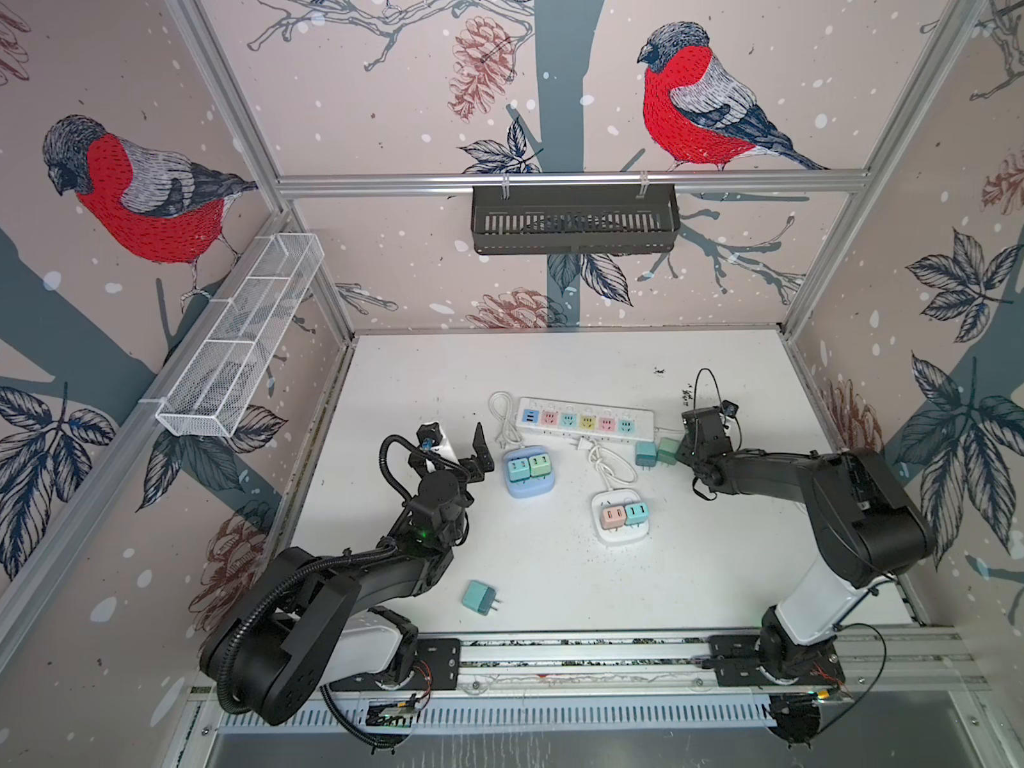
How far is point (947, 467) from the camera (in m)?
0.768
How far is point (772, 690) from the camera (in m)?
0.725
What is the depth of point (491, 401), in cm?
108.1
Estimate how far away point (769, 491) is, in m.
0.624
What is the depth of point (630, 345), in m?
1.219
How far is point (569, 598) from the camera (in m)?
0.820
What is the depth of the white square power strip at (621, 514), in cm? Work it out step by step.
True size ≈ 10.6 cm
Edges: (621, 486), (621, 543)
Size in pixels = 543 − 486 = 57 px
Focal length ≈ 470 px
Depth = focal length × true size ÷ size in pixels = 470 × 10.6 ÷ 57 = 87.4 cm
